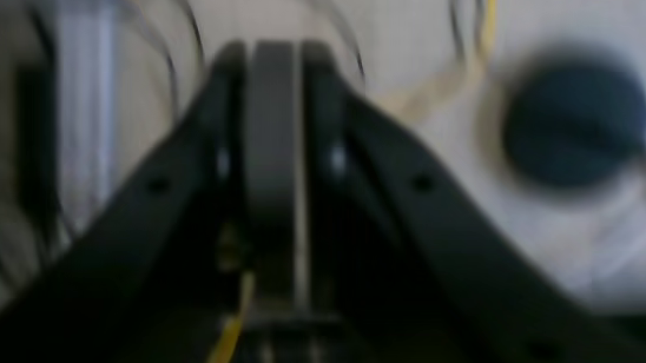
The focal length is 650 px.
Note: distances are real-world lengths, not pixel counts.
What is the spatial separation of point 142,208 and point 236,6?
243mm

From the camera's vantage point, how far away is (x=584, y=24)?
1.065 ft

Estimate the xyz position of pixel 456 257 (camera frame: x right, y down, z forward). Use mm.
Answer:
(14, 8, 72)

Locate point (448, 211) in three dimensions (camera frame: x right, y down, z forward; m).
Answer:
(0.015, 0.003, 0.079)

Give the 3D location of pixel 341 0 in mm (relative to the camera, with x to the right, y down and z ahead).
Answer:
(9, -88, 309)

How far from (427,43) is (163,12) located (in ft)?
0.429

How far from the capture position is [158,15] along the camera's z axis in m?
0.302

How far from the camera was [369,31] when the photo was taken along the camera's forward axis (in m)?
0.315

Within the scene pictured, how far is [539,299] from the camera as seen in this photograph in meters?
0.066

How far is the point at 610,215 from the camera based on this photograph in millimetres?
364

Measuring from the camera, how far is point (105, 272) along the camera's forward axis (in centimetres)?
6.9

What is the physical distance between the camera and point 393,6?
31.3cm

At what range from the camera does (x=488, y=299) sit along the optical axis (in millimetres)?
66

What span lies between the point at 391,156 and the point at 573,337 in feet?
0.116

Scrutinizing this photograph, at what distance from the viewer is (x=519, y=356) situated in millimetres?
59

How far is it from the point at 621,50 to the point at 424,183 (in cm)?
29.1
